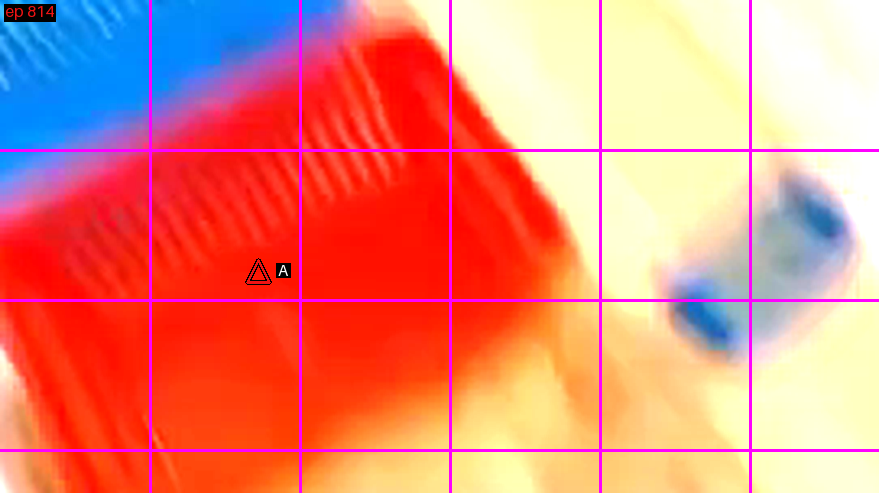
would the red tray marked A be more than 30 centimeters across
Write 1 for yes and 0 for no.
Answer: 0
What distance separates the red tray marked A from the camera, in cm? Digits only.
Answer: 35.5
